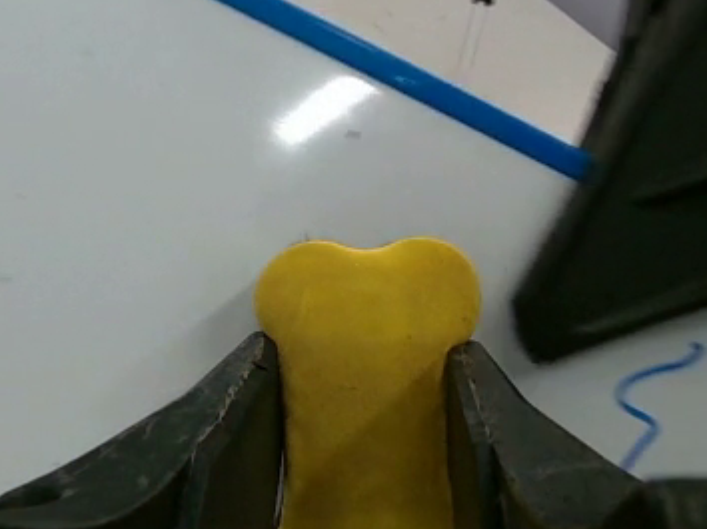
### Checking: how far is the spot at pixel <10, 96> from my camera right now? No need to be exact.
15 centimetres

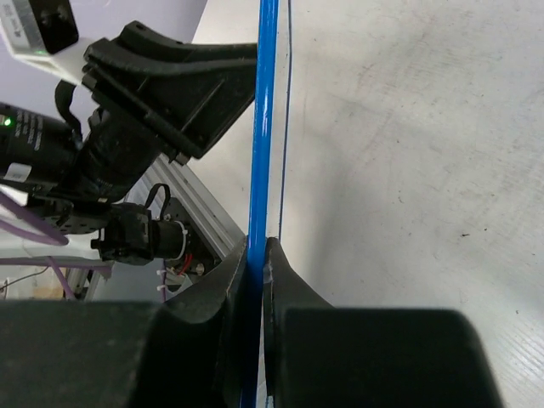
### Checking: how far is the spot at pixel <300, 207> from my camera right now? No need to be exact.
40 centimetres

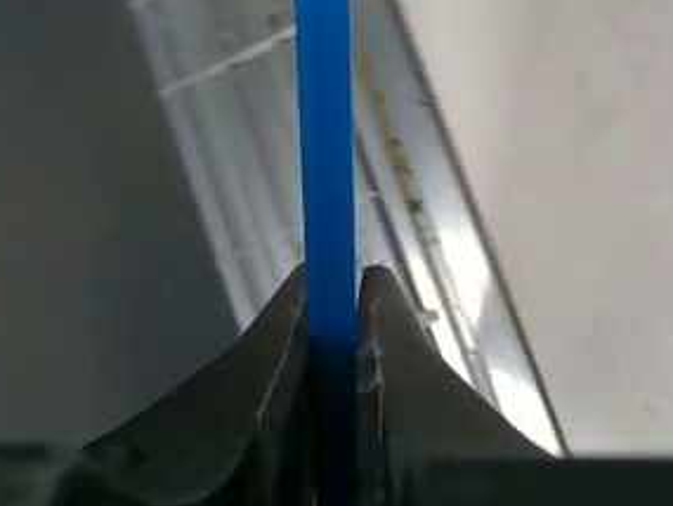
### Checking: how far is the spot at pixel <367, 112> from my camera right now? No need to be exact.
47 centimetres

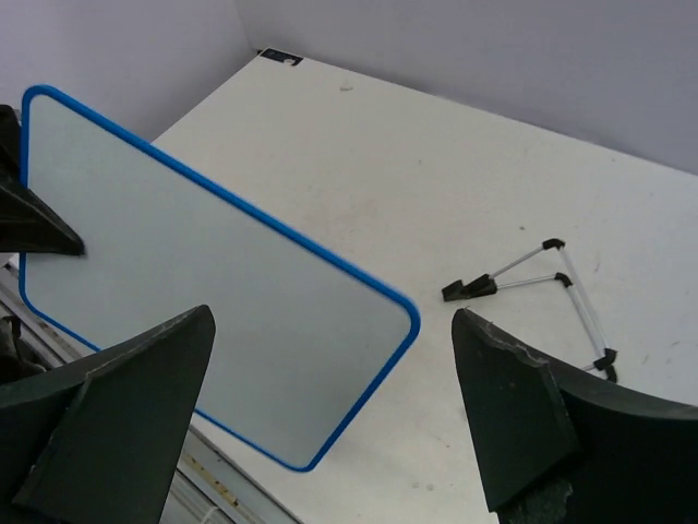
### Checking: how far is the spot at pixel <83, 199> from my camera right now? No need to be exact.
30 centimetres

